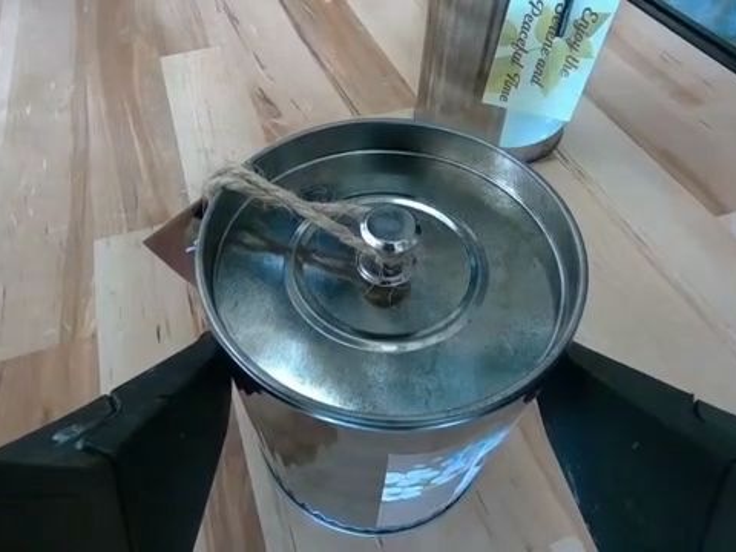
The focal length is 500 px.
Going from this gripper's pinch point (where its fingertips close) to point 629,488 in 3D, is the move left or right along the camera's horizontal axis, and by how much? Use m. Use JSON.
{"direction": "right", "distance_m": 0.036}

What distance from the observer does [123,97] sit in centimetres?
28.3

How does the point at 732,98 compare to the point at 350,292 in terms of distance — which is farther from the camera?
the point at 732,98

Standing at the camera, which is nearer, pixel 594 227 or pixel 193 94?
pixel 594 227

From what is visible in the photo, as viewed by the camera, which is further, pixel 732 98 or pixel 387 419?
pixel 732 98

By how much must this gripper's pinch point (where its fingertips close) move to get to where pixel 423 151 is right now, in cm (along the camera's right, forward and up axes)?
(0.9, 1.1, 5.0)

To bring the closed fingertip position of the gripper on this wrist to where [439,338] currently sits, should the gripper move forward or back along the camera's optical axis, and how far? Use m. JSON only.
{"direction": "back", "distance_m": 0.018}

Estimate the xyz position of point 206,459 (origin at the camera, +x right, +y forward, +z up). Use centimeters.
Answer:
(-2.8, 8.5, -3.2)

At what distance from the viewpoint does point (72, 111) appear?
273mm

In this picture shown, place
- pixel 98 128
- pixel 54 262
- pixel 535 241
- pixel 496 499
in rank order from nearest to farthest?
1. pixel 535 241
2. pixel 496 499
3. pixel 54 262
4. pixel 98 128

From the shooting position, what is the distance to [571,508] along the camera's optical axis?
0.154 meters

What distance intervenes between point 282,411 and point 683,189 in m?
0.235

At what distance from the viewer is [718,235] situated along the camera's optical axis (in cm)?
22.4

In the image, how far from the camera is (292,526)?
5.84 inches

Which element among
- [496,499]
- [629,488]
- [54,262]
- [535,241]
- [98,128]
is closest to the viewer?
[629,488]

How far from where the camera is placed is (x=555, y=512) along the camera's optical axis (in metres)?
0.153

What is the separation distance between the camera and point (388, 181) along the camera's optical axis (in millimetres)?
117

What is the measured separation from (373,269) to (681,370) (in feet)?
0.477

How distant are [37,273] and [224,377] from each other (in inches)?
6.30

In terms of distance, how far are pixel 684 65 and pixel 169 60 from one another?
31.5 centimetres

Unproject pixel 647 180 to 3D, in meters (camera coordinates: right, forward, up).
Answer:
(0.134, 0.245, 0.046)

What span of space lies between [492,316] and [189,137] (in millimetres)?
220

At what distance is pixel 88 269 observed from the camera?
206 millimetres

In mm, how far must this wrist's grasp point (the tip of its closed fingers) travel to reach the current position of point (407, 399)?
26

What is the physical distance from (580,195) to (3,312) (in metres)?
0.256

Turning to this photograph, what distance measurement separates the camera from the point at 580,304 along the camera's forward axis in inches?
3.68

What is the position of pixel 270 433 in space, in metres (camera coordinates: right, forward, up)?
(-0.021, 0.105, -0.033)
